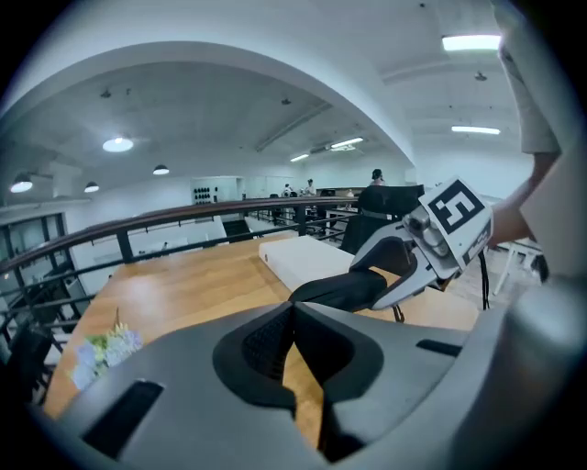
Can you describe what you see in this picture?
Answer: Past the grey and black jaws at the bottom, I see a wooden table with a white box-like object and some pale flowers on it, another gripper with a black-and-white marker held out from the right, and a large white room with a dark railing behind.
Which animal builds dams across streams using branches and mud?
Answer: The beaver
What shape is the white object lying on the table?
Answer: It is a flat rectangular box shape.
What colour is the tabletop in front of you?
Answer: The tabletop is a light wooden brown.
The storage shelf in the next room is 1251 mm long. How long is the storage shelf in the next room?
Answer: 1251 mm
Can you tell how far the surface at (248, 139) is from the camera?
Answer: The depth is 435 centimetres.
